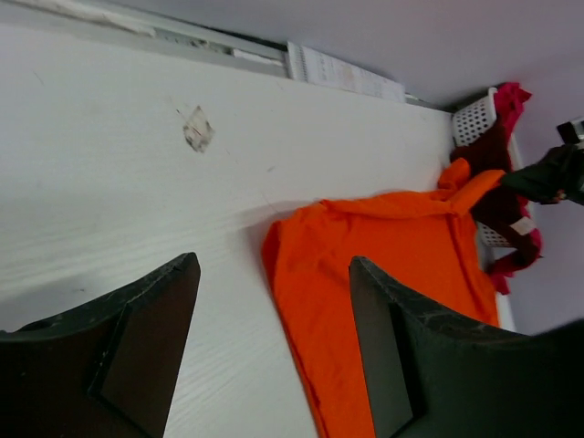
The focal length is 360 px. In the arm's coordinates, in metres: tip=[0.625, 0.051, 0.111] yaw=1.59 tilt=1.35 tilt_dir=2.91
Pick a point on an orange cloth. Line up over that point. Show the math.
Orange cloth: pixel (416, 234)
Going straight down, the gripper lands at: (168, 285)
Error right in the picture ≈ 0.360 m
Error up in the picture ≈ 0.117 m
Picture right, in the arm's axes = (cos(yaw), sin(yaw)) = (cos(1.59), sin(1.59)) = (-0.019, 1.000)
Picture up, in the arm's axes = (-sin(yaw), cos(yaw)) = (-1.000, -0.019)
Move = error right × picture right + error up × picture up = 0.360 × (-0.019, 1.000) + 0.117 × (-1.000, -0.019) = (-0.124, 0.358) m
New position = tip + move = (0.625, 0.051) + (-0.124, 0.358) = (0.501, 0.409) m
Distance to move = √((-0.124)² + 0.358²) = 0.379 m
Lined up before the move (within 0.02 m)? 0.379 ≥ 0.02, so no
